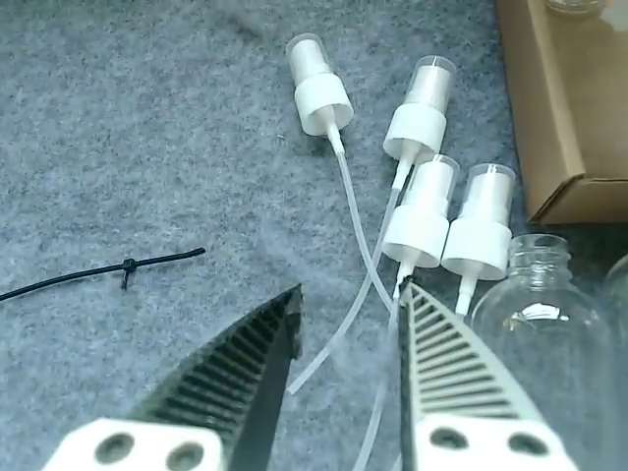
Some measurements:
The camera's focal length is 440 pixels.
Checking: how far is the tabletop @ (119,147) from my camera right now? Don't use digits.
two hundred sixteen millimetres
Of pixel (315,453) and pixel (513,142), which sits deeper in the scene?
pixel (513,142)
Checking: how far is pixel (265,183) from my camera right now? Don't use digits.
one hundred ninety-eight millimetres
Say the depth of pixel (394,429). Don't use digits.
one hundred fifty-eight millimetres
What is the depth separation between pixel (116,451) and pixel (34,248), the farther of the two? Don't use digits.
one hundred thirty millimetres
